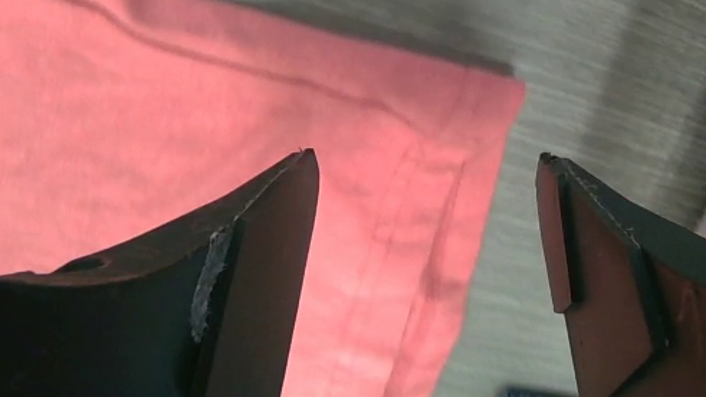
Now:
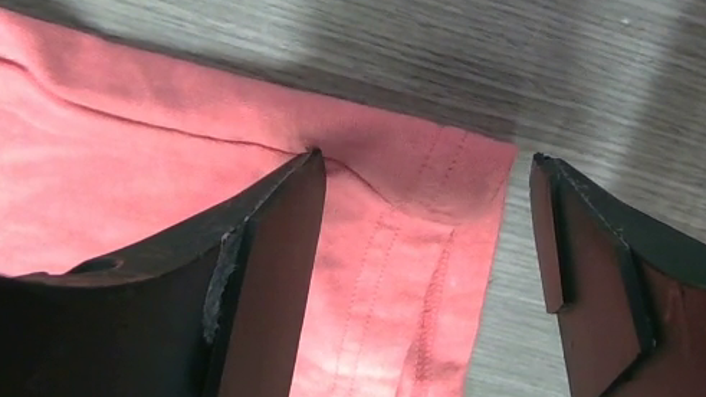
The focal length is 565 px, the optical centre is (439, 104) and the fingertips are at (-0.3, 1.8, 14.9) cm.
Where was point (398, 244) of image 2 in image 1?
[419, 174]
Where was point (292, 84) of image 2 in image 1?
[344, 30]
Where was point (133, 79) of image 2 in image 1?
[202, 21]
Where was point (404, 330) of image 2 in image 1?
[420, 251]
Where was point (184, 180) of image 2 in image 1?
[241, 115]
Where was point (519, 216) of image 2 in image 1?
[517, 148]
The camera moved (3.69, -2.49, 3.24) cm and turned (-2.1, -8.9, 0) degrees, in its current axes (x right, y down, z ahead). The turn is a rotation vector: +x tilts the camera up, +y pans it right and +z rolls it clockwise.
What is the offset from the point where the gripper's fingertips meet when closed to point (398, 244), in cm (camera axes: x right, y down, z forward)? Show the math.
Match in image 1: (419, 174)
Lens distortion: small
Without the rotation = (419, 174) rotated by (2.1, 8.9, 0) degrees = (507, 153)
Shift in x = 507 - 398 = 109 px
Pixels from centre = 507 - 439 = 68 px
Depth = (focal length * move right - pixels from centre * move ahead) / shift = (565 * 3.69 - 68 * 3.24) / 109 = (2084.85 - 220.32) / 109 = 1864.53 / 109 = 17.1 cm
Right of the camera = (x - centre x) * depth / focal length = (398 - 439) * 17.1 / 565 = -1.2 cm
Down from the camera = (y - centre y) * depth / focal length = (244 - 104) * 17.1 / 565 = 4.2 cm
From the fingertips = (right, down, depth) - fingertips = (-1.2, 4.2, 17.1) - (-0.3, 1.8, 14.9) = (-0.9, 2.4, 2.2) cm
Between the fingers? no
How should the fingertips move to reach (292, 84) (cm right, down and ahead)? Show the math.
Match in image 1: (344, 30)
Lens distortion: small
Without the rotation = (344, 30) rotated by (2.1, 8.9, 0) degrees = (432, 10)
Shift in x = 432 - 292 = 140 px
Pixels from centre = 432 - 439 = -7 px
Depth = (focal length * move right - pixels from centre * move ahead) / shift = (565 * 3.69 - (-7) * 3.24) / 140 = (2084.85 - (-22.68)) / 140 = 2107.53 / 140 = 15.1 cm
Right of the camera = (x - centre x) * depth / focal length = (292 - 439) * 15.1 / 565 = -3.9 cm
Down from the camera = (y - centre y) * depth / focal length = (84 - 104) * 15.1 / 565 = -0.5 cm
From the fingertips = (right, down, depth) - fingertips = (-3.9, -0.5, 15.1) - (-0.3, 1.8, 14.9) = (-3.6, -2.3, 0.2) cm
Between the fingers? no
